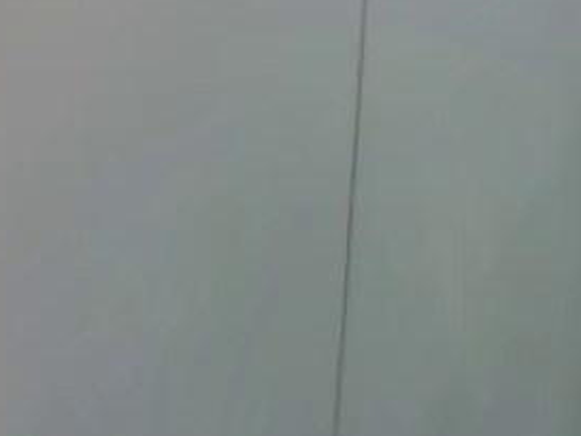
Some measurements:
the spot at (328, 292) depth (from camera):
72 cm
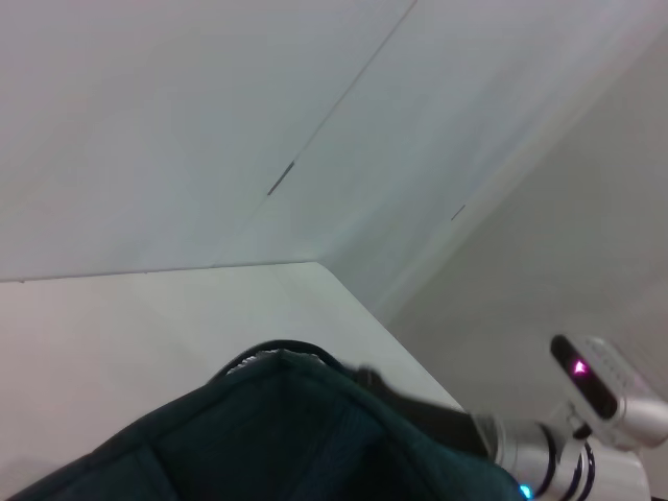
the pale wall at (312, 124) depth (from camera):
59 cm
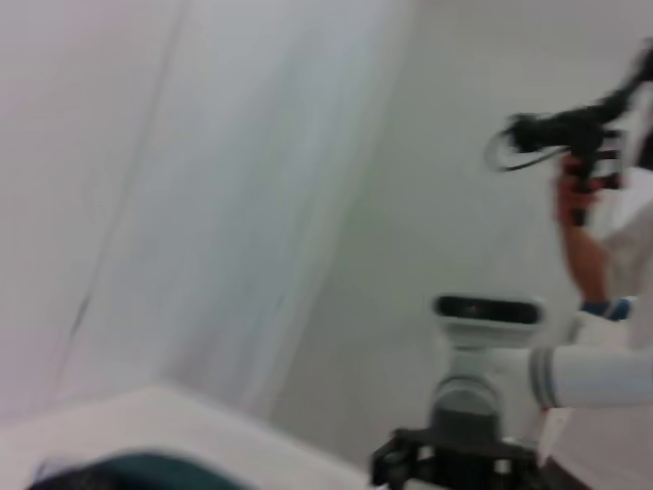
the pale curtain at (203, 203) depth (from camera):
88 cm
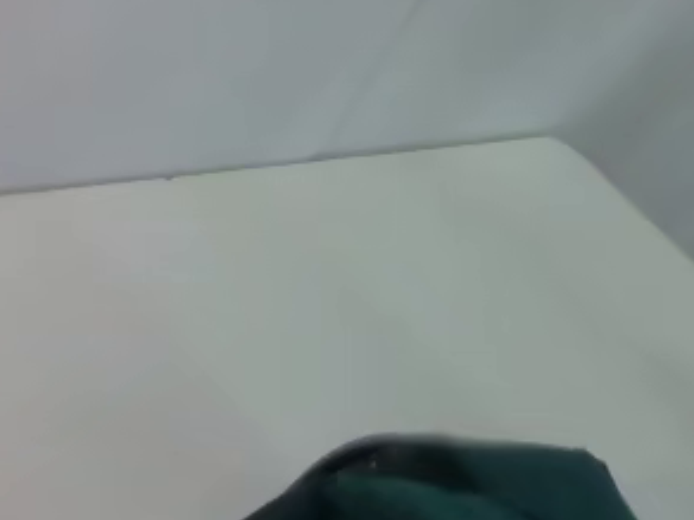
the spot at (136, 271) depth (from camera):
53 cm
